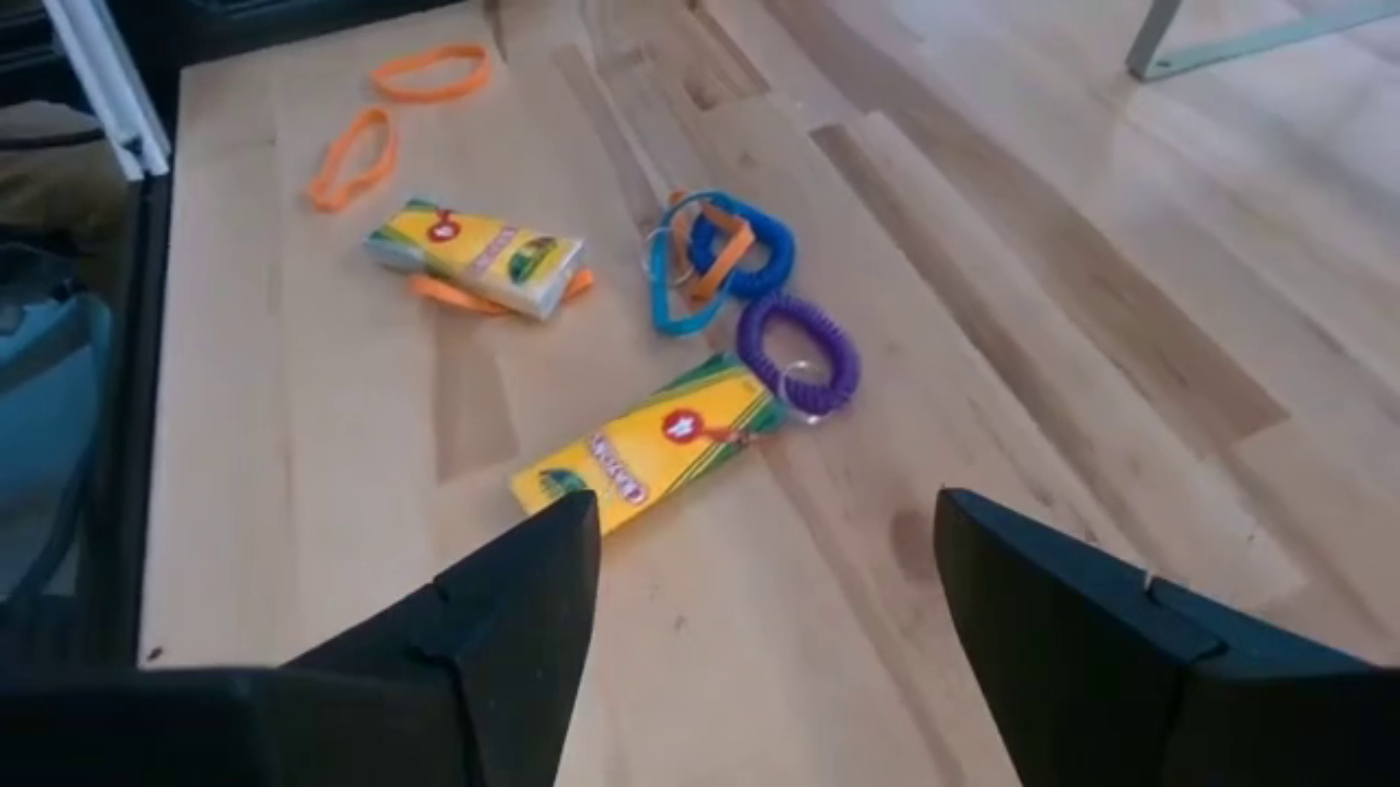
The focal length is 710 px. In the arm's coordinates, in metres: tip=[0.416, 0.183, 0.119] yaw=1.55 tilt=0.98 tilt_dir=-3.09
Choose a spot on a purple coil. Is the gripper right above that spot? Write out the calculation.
Purple coil: pixel (797, 348)
Spot straight below the gripper: (800, 698)
Error right in the image ≈ 0.007 m
Error up in the image ≈ 0.132 m
Image right, in the arm's axes = (cos(yaw), sin(yaw)) = (cos(1.55), sin(1.55)) = (0.021, 1.000)
Image up, in the arm's axes = (-sin(yaw), cos(yaw)) = (-1.000, 0.021)
Move = error right × image right + error up × image up = 0.007 × (0.021, 1.000) + 0.132 × (-1.000, 0.021) = (-0.132, 0.010) m
Goal = tip + move = (0.416, 0.183) + (-0.132, 0.010) = (0.284, 0.193) m
Length of the move = √((-0.132)² + 0.010²) = 0.132 m
Lined up (within 0.02 m)? 0.132 ≥ 0.02, so no
